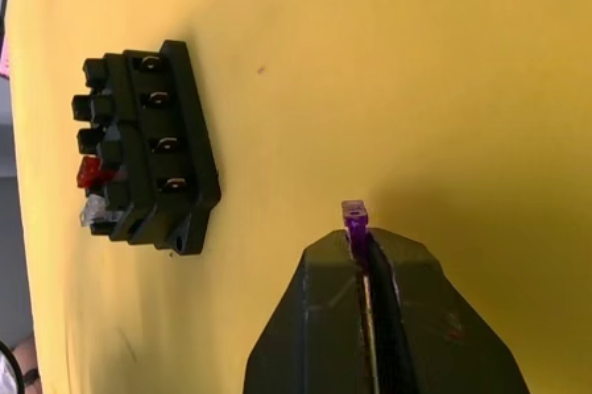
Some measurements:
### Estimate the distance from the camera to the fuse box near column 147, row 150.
Somewhere near 175 millimetres.

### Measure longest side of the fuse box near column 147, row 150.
Estimated 75 millimetres.

